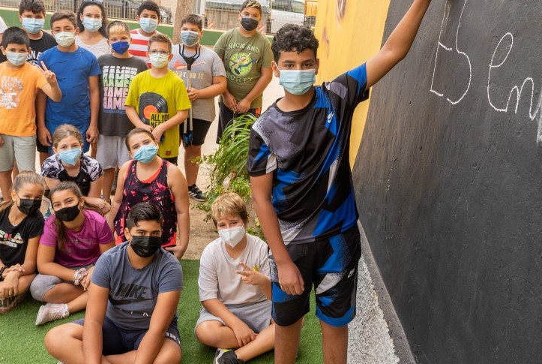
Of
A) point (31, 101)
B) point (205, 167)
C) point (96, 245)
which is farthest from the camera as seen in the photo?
point (205, 167)

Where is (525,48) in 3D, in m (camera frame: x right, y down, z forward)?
(0.75, -0.40, 1.81)

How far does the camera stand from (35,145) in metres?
5.47

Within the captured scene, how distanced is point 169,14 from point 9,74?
17.1 metres

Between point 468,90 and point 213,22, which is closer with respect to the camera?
point 468,90

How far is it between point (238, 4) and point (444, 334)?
55.9 ft

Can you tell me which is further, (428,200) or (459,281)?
(428,200)

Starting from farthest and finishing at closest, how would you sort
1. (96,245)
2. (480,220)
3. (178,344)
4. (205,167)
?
(205,167)
(96,245)
(178,344)
(480,220)

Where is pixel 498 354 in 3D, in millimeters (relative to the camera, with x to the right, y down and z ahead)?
(643, 487, 1773)

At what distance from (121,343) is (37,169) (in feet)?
12.2

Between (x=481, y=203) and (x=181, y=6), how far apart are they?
14.5 meters

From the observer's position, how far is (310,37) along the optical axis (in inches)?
104

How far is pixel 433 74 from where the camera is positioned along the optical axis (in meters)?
2.75

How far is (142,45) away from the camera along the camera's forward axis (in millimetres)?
6534

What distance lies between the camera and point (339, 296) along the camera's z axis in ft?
9.36

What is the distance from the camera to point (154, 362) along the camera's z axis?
3482 millimetres

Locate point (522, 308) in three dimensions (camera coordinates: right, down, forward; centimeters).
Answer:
(67, 33, 166)

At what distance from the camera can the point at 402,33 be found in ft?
8.16

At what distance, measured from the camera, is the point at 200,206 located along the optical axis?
568 cm

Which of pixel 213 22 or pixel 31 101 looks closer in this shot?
pixel 31 101

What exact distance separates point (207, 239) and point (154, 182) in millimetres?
1250

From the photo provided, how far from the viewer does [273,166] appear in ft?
8.67

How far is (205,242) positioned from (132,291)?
1.90 metres
